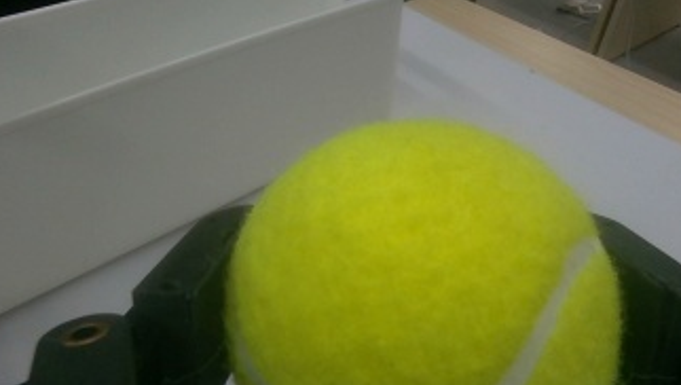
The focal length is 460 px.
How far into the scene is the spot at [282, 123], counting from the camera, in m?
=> ~0.251 meters.
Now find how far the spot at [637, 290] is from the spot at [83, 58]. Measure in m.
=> ~0.280 meters.
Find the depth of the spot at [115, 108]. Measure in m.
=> ~0.193 meters.
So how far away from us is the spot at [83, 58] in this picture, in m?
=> ~0.259 meters.
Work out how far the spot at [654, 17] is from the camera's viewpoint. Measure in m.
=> ~1.640 meters.
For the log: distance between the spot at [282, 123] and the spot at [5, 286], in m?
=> ~0.148 meters.
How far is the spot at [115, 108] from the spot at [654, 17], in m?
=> ~2.003 meters.
